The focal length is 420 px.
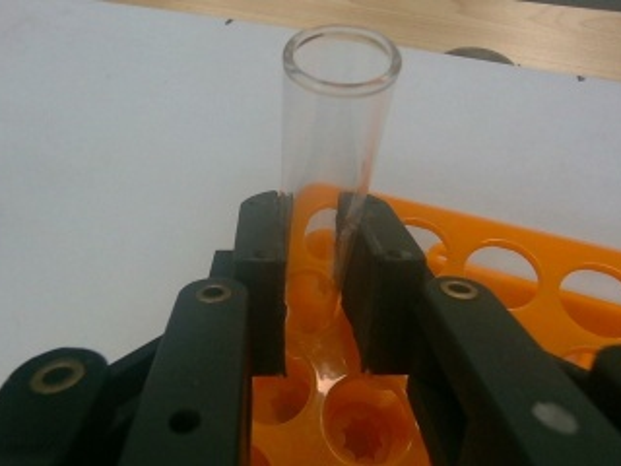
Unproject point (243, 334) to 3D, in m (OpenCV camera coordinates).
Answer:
(-0.010, 0.015, 0.062)

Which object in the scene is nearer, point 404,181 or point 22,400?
point 22,400

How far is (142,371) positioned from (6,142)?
21.4 centimetres

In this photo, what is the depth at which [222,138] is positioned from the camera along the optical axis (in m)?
0.21

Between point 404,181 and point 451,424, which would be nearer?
point 451,424

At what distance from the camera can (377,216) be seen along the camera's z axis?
0.09 meters

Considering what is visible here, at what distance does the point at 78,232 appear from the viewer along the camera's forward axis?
7.16 inches

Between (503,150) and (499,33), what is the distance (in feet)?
0.42

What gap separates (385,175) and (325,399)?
5.03 inches

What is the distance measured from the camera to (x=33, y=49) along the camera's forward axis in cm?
26.1

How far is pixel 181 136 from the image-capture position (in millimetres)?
212

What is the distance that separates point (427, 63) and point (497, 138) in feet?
0.21

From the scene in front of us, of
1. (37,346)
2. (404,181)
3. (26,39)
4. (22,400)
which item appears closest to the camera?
(22,400)

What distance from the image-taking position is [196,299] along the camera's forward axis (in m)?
0.07

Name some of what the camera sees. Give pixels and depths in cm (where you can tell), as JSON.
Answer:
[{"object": "clear uncapped tube", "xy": [338, 136]}, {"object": "orange rack", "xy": [550, 278], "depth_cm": 11.0}]

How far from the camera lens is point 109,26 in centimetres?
27.1

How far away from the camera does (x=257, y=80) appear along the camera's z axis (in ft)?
0.77

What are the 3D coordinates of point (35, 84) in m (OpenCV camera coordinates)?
(-0.165, -0.090, 0.241)
